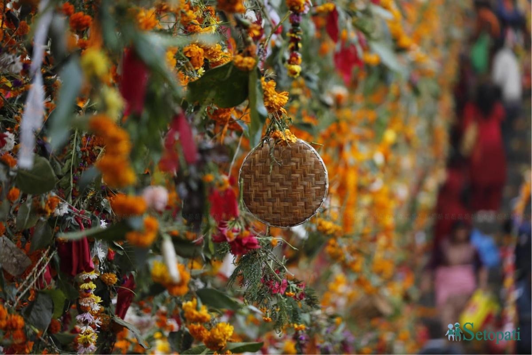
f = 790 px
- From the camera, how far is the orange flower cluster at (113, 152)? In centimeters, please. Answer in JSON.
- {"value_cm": 106.4}
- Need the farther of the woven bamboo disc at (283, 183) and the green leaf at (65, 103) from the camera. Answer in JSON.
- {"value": "woven bamboo disc"}
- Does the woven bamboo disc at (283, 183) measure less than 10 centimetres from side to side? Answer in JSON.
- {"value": false}
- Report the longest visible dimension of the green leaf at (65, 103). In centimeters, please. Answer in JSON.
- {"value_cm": 12.8}
